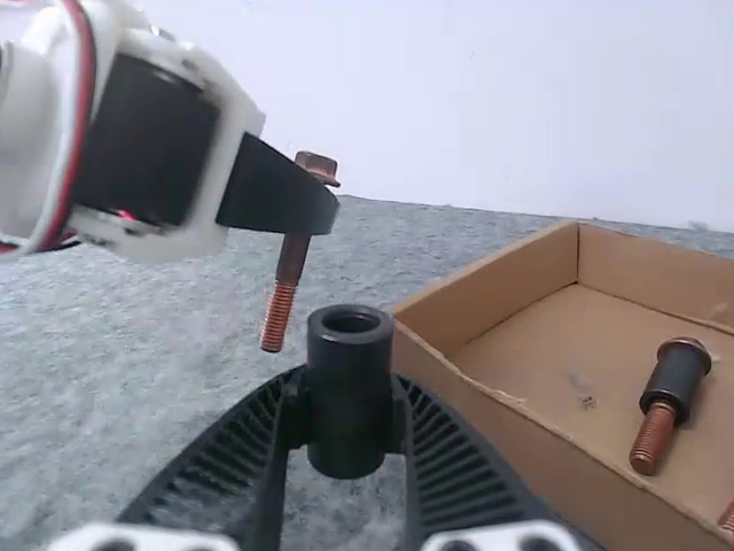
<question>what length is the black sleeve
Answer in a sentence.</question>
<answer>It's 3.8 cm long.</answer>
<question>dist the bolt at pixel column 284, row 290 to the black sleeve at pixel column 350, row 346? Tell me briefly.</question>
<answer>roughly 9.0 cm</answer>
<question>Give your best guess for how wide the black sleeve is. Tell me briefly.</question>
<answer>1.9 cm or so.</answer>
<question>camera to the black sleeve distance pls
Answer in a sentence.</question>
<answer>The depth is 10.3 cm.</answer>
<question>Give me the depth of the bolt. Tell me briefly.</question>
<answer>About 18.8 cm.</answer>
